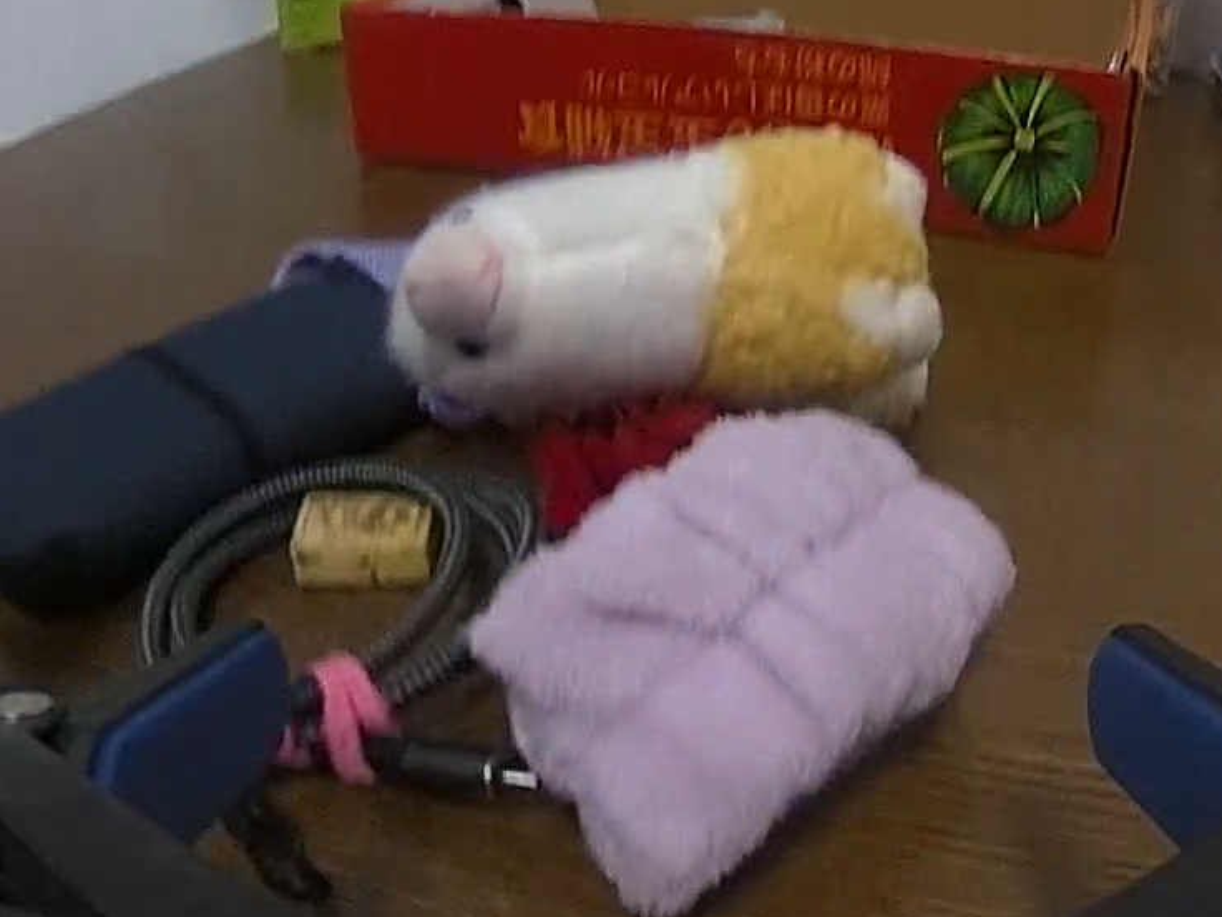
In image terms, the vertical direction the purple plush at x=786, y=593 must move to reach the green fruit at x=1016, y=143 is up.
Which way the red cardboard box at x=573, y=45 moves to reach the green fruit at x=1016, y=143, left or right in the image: right.
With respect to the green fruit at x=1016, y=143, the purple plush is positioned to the left in the frame.
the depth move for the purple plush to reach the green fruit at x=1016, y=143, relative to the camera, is farther
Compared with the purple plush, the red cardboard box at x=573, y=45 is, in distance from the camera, farther.
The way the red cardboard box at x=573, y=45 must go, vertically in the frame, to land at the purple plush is down.
